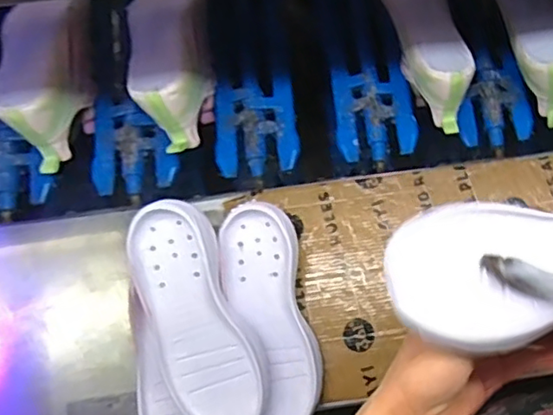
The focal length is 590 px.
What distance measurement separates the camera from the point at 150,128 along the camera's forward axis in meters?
0.740

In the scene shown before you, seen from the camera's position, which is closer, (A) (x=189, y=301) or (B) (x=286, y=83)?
(A) (x=189, y=301)

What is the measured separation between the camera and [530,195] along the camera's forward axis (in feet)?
1.976

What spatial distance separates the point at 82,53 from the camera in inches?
29.03

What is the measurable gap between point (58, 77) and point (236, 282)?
0.289 m

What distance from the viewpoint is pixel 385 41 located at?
2.303 feet

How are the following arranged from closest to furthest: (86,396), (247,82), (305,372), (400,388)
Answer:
1. (400,388)
2. (305,372)
3. (86,396)
4. (247,82)

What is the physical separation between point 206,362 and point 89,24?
413 mm

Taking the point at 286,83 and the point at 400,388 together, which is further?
the point at 286,83

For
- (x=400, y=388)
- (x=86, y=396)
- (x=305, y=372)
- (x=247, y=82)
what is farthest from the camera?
(x=247, y=82)

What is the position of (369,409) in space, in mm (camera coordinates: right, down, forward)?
(55, 116, 338)

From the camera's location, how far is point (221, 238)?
2.079 ft

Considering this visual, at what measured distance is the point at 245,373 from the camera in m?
0.594

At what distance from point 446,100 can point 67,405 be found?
500 millimetres

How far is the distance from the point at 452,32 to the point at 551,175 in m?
0.195

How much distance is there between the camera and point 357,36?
71.3cm

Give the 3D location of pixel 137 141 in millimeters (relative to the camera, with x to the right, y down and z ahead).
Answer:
(-148, -75, 736)

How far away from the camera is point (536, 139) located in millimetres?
654

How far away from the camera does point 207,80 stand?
28.04 inches

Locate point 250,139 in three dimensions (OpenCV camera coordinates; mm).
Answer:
(-24, -79, 707)

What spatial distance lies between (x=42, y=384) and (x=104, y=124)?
0.942 ft

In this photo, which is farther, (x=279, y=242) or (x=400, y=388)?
(x=279, y=242)
